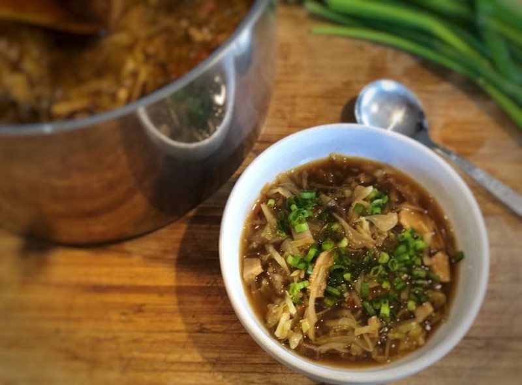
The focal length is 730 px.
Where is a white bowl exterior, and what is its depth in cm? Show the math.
Location: (405, 163)
Endpoints: (241, 177), (481, 299)
Span in the image = sqrt((481 - 241)**2 + (299 - 177)**2) = 269 px
True span ~ 13.8 cm
Depth = focal length * true span / span in the image = 730 * 13.8 / 269 = 37.4 cm
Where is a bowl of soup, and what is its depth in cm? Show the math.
Location: (354, 253)
Endpoints: (231, 193), (475, 314)
Span in the image = sqrt((475 - 231)**2 + (314 - 193)**2) = 272 px
True span ~ 14.0 cm
Depth = focal length * true span / span in the image = 730 * 14.0 / 272 = 37.6 cm
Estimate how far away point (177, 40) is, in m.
0.411
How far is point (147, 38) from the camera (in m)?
0.409
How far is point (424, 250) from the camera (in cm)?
37.9
